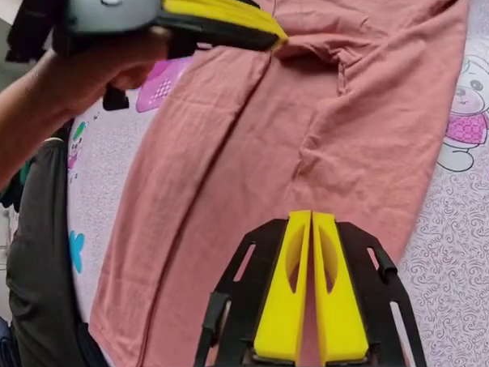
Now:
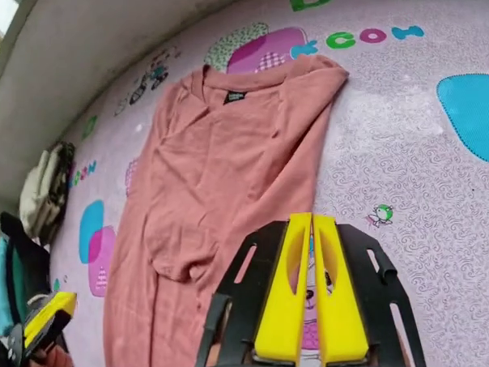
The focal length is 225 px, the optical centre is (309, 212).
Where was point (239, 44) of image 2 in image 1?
out of view
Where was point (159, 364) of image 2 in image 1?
[229, 167]
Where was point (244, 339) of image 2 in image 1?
on the gripper
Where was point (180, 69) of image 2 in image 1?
out of view
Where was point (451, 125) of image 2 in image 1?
out of view
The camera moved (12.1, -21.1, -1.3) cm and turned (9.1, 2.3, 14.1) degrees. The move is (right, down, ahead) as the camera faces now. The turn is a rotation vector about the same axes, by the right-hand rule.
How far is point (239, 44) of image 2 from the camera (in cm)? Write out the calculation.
In image 1: out of view, so can't triangulate
Depth by eye: about 36.0 cm
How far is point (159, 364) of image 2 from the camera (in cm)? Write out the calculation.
In image 1: (229, 167)
Lens distortion: too large to triangulate
Depth by eye: about 24.3 cm
